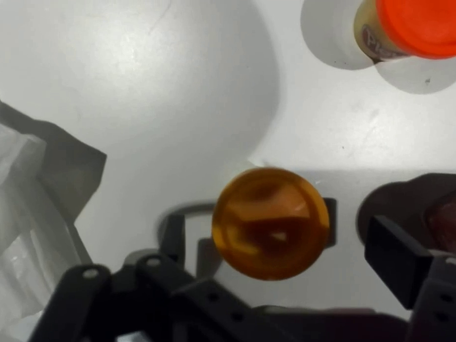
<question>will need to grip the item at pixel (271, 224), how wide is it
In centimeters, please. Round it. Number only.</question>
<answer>5</answer>
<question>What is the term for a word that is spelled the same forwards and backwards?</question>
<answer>Such a word is called a palindrome.</answer>
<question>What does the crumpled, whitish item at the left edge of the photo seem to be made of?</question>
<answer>Thin plastic or similar film</answer>
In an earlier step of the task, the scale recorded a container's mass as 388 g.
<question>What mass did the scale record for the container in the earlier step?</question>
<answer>The scale recorded a mass of 388 g.</answer>
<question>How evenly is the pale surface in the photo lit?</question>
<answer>The lighting is uneven, with a bright area at the upper left and distinct shadows elsewhere.</answer>
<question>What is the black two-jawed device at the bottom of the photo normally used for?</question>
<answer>It is normally used for grasping and holding objects.</answer>
